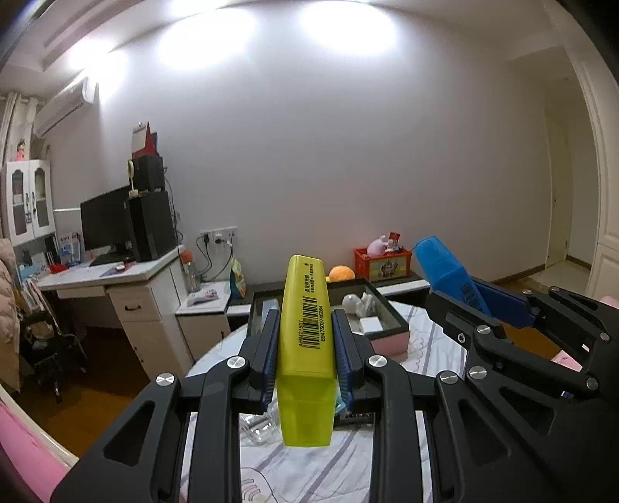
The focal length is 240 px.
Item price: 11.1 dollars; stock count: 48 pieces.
What's the range from the camera to point (471,132)? [m] Answer in JSON. Answer: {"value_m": 1.39}
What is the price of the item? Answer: The item costs 11.1 dollars.
What's the additional depth of point (373,188) compared with point (156,252)? [m] Answer in JSON. Answer: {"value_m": 0.33}
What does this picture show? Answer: A black gripper holds a yellow object upright in a room with a cloth-covered table, a desk with a monitor, and a second gripper holding a blue object on the right.
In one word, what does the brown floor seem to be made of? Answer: Wood
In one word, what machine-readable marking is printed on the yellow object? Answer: Barcode
which is nearer, the blue highlighter seen at (449,277) or the round table seen at (437,348)
Answer in JSON. Answer: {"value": "blue highlighter"}
